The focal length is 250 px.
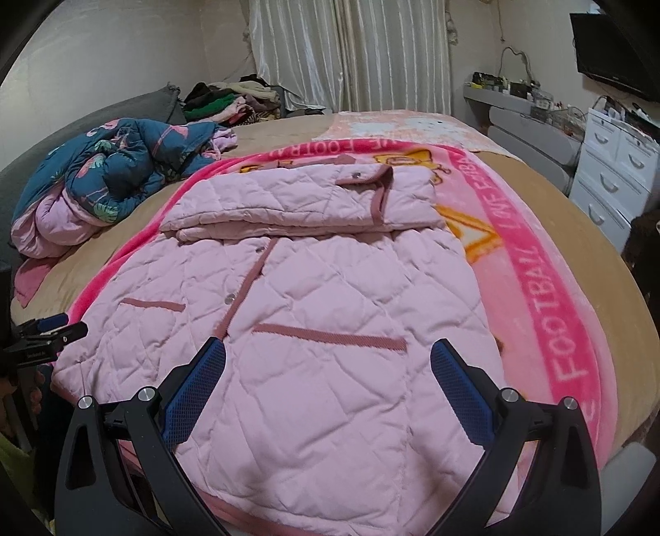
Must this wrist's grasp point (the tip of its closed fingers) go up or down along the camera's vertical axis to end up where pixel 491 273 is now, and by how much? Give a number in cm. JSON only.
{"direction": "up", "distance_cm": 3.3}

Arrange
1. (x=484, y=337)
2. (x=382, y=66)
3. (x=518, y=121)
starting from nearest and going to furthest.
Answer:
(x=484, y=337)
(x=518, y=121)
(x=382, y=66)

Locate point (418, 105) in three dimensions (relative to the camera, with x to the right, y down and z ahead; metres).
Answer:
(0.984, -1.821, 2.222)

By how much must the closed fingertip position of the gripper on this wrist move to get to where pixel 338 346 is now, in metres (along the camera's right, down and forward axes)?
(0.008, 0.028, 0.083)

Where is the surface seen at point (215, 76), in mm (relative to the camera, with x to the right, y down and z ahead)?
(-1351, -2330, 2132)

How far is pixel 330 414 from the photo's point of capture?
0.539 ft

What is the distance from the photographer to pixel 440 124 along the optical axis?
1061 mm

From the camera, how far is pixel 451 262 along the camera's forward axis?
0.281 meters

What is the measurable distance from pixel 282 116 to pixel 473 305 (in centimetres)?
272.2

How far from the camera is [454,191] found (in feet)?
1.543

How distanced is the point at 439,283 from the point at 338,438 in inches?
7.38

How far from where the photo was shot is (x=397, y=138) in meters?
0.838

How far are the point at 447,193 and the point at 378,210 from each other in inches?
9.68

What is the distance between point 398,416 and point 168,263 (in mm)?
387

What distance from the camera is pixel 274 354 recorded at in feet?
0.683

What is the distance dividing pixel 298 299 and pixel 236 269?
11.1 centimetres

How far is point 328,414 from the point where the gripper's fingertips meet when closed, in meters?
0.077

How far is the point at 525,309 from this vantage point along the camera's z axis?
23.9 cm

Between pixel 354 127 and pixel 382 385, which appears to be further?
pixel 354 127

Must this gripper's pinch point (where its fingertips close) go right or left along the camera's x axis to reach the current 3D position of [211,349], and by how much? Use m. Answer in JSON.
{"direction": "left", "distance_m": 0.053}

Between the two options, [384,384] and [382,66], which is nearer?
[384,384]

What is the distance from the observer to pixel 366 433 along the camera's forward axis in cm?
15.2

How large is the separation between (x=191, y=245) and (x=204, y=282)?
0.127 metres

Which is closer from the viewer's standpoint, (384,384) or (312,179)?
(384,384)

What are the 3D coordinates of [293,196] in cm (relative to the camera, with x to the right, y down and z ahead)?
(-5.2, -11.1, 36.2)

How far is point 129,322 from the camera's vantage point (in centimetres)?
24.9

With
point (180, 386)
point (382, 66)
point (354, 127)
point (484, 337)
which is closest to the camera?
point (180, 386)
